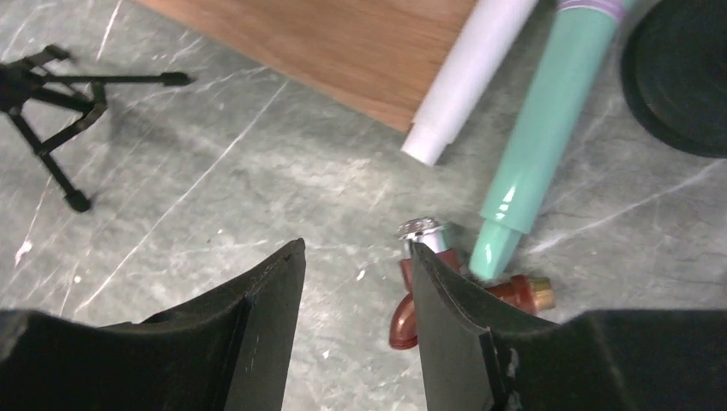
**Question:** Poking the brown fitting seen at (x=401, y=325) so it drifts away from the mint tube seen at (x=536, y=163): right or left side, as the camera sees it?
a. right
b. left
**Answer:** a

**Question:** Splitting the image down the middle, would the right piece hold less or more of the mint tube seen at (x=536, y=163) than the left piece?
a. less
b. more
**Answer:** b

